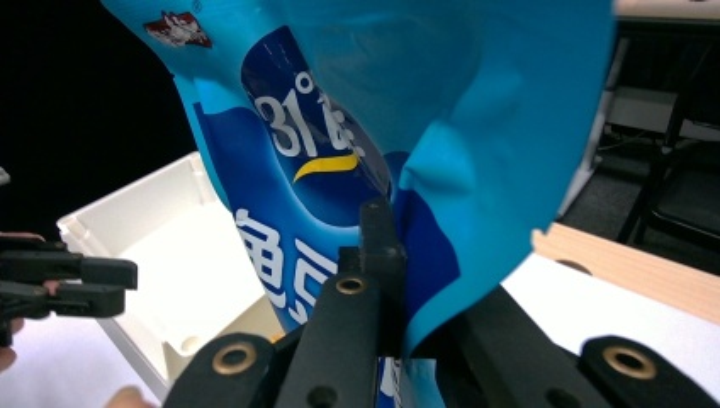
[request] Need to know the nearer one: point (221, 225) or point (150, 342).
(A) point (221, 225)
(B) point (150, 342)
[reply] B
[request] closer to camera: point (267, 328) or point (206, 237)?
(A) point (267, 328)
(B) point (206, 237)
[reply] A
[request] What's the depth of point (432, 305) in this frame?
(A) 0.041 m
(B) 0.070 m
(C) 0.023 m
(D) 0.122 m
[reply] B
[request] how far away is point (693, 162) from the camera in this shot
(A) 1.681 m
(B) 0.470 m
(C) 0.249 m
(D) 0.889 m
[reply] D
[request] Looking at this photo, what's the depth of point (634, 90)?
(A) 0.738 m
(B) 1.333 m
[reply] B
